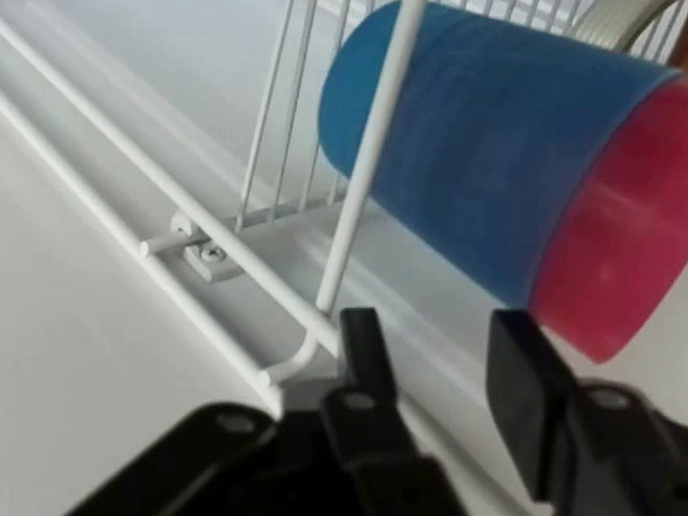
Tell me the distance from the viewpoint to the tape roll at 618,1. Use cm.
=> 26.8 centimetres
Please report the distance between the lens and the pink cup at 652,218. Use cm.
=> 23.1 centimetres
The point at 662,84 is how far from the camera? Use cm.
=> 21.0 centimetres
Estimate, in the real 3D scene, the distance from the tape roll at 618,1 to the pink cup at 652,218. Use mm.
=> 79 millimetres
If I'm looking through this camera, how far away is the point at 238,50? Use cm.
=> 41.9 centimetres
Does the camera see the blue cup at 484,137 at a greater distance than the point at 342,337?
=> yes
